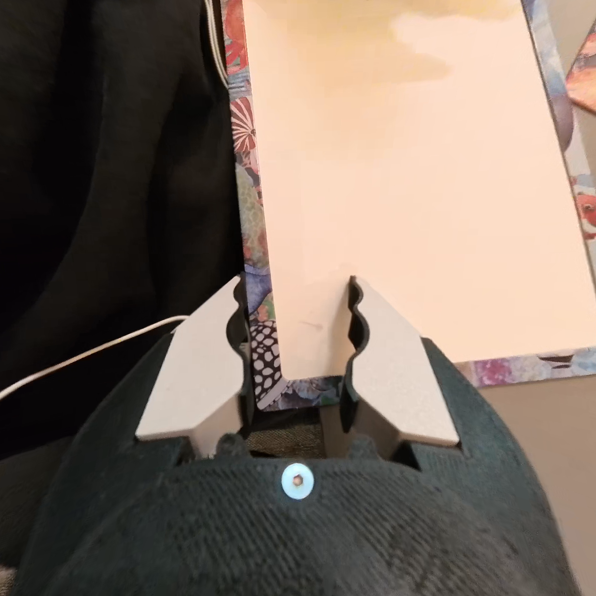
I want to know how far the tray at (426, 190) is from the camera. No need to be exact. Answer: 16 centimetres
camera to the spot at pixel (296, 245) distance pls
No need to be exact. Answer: 16 centimetres
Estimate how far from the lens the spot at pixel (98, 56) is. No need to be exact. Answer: 12 centimetres
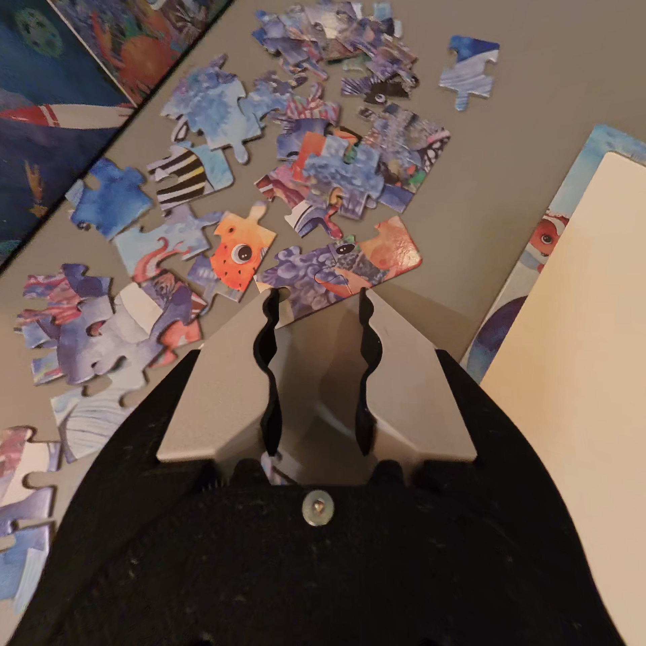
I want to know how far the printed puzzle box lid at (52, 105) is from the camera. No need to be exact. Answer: 15 centimetres
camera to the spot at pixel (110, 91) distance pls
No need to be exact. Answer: 16 centimetres
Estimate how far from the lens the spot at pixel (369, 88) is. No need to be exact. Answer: 18 centimetres
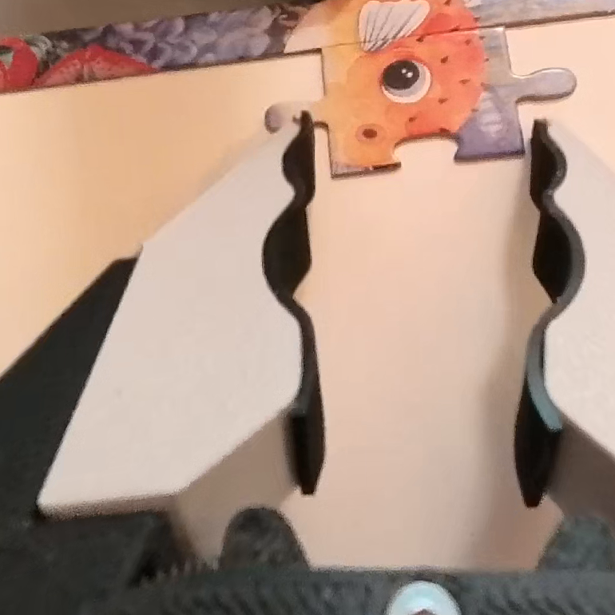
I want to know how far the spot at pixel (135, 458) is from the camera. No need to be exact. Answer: 7 centimetres
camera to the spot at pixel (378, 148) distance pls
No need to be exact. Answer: 15 centimetres
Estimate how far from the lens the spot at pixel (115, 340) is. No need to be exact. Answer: 9 centimetres
